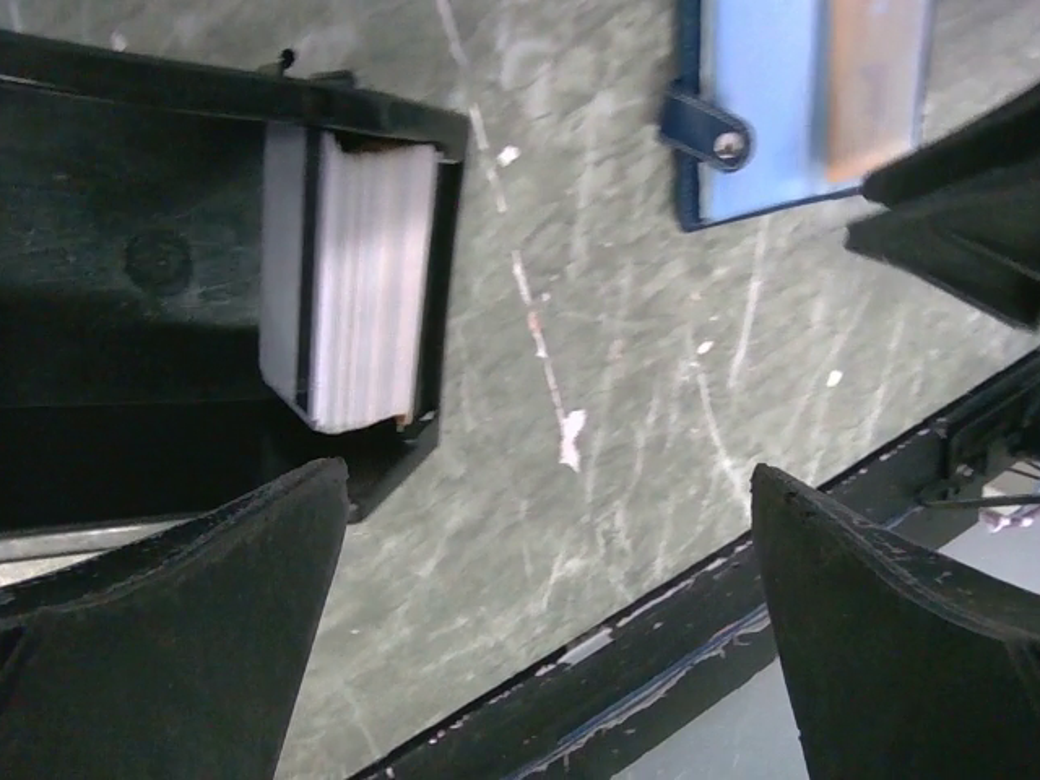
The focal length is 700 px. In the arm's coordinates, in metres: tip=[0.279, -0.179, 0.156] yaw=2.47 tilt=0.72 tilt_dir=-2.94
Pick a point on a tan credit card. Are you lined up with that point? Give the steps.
Tan credit card: at (879, 33)
Where the gripper would land if it went straight down: (415, 359)
Gap right in the image ≈ 0.248 m
Gap up in the image ≈ 0.115 m
Image right, in the arm's axes = (cos(yaw), sin(yaw)) = (cos(2.47), sin(2.47)) = (-0.783, 0.622)
Image up, in the arm's axes = (-sin(yaw), cos(yaw)) = (-0.622, -0.783)
Move = gap right × image right + gap up × image up = 0.248 × (-0.783, 0.622) + 0.115 × (-0.622, -0.783) = (-0.266, 0.064) m
Target = tip + move = (0.279, -0.179) + (-0.266, 0.064) = (0.013, -0.115) m
Length of the move = √((-0.266)² + 0.064²) = 0.274 m
Lined up (within 0.02 m)? 0.274 ≥ 0.02, so no
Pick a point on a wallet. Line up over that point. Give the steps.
Wallet: at (798, 85)
Where the gripper would land if it went straight down: (415, 359)
Gap right in the image ≈ 0.193 m
Gap up in the image ≈ 0.090 m
Image right, in the arm's axes = (cos(yaw), sin(yaw)) = (cos(2.47), sin(2.47)) = (-0.783, 0.622)
Image up, in the arm's axes = (-sin(yaw), cos(yaw)) = (-0.622, -0.783)
Move = gap right × image right + gap up × image up = 0.193 × (-0.783, 0.622) + 0.090 × (-0.622, -0.783) = (-0.207, 0.050) m
Target = tip + move = (0.279, -0.179) + (-0.207, 0.050) = (0.072, -0.129) m
Length of the move = √((-0.207)² + 0.050²) = 0.213 m
Lined up already (within 0.02 m)? 0.213 ≥ 0.02, so no
